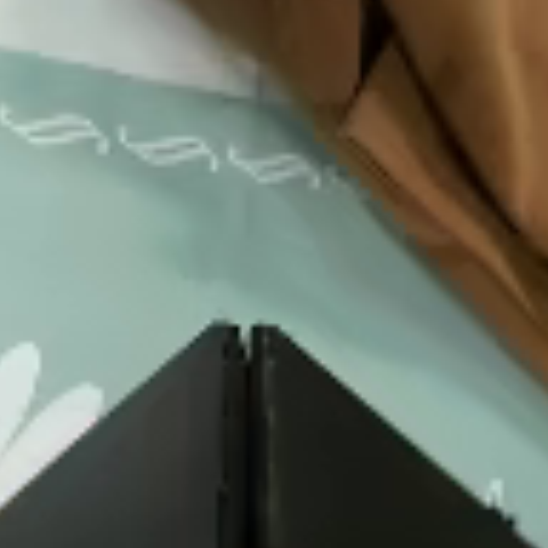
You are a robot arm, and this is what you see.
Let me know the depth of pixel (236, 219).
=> 0.387 m.
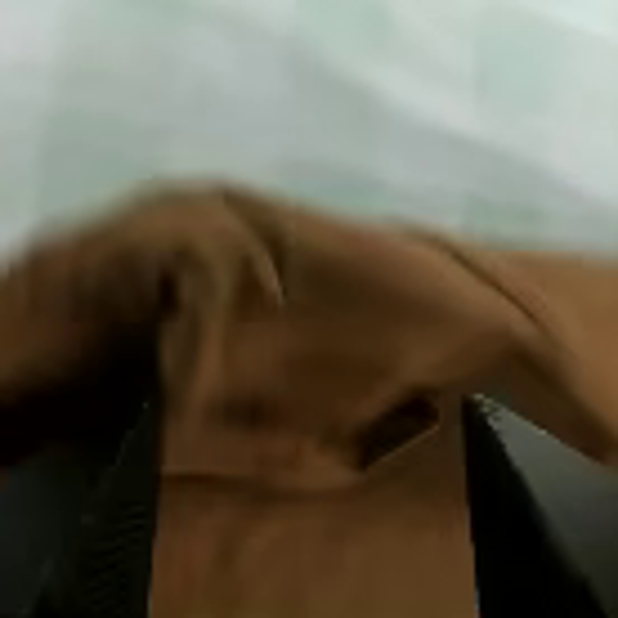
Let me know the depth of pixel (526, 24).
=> 0.405 m.
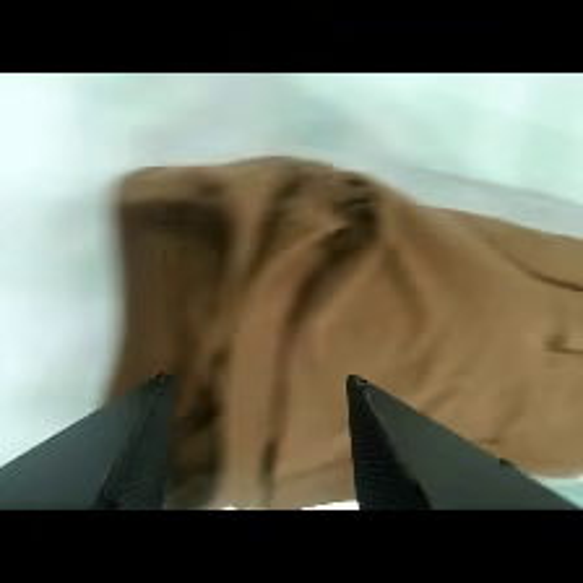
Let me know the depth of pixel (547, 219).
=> 0.370 m.
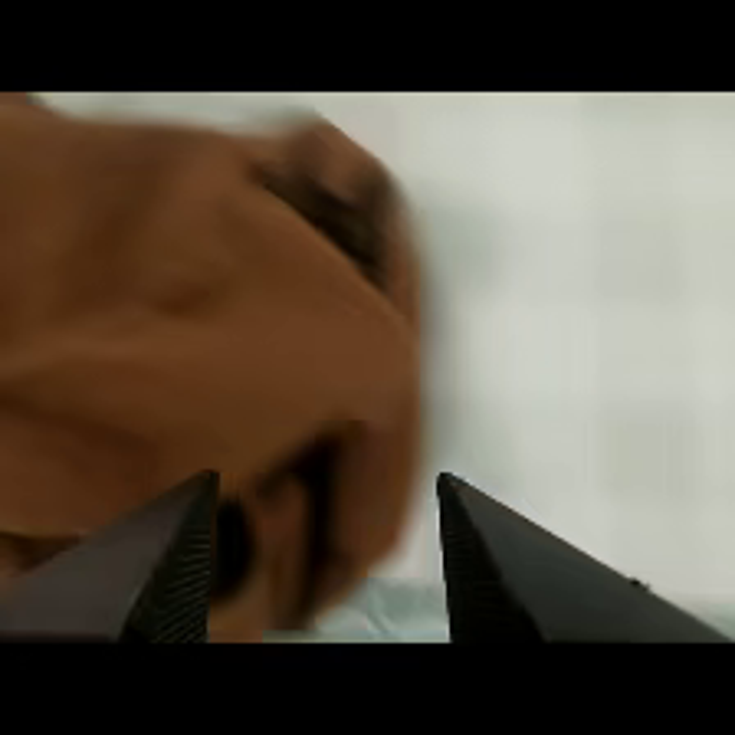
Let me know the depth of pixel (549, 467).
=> 0.350 m.
